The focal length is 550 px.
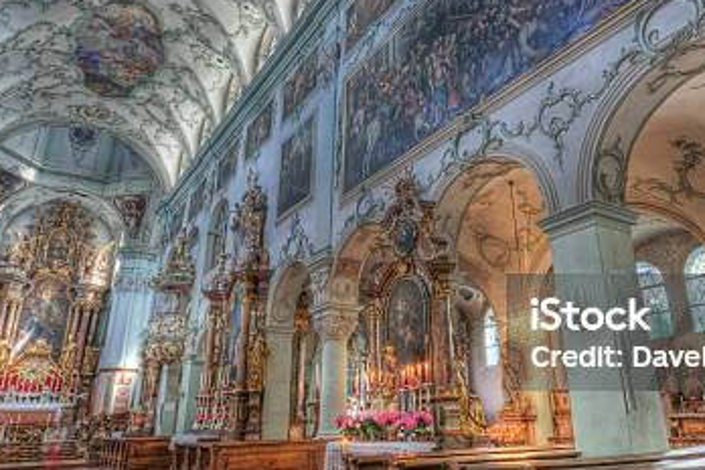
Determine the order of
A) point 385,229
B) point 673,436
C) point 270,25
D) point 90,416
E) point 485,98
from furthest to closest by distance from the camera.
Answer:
point 90,416, point 270,25, point 673,436, point 385,229, point 485,98

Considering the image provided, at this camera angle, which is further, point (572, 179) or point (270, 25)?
point (270, 25)

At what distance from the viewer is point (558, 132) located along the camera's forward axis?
6.21m

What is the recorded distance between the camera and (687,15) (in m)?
4.98

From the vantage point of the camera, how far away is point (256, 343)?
485 inches

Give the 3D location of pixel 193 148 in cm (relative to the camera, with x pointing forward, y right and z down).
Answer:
(2297, -639, -359)

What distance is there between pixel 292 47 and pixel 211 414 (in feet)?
30.6

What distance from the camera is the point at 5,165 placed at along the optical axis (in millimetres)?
26091

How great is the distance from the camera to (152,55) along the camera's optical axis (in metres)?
19.8

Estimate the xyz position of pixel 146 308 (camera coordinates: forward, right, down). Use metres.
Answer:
(25.94, -9.08, 3.20)

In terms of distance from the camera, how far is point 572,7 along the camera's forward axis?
626 cm

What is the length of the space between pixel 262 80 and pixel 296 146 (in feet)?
11.9

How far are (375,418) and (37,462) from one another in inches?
624

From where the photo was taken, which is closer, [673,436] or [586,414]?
[586,414]

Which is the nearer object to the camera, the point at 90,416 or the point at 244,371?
the point at 244,371

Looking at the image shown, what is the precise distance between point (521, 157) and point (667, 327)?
9325 mm

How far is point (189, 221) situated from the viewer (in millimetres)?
21285

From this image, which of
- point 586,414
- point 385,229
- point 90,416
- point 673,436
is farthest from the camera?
point 90,416

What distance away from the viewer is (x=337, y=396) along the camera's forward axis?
10.4 meters

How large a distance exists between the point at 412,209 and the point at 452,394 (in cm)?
265

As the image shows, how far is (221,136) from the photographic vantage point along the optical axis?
1888 cm

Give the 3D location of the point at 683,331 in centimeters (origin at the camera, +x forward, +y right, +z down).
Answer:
(1289, 797, 229)

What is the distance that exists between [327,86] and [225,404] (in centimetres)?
725
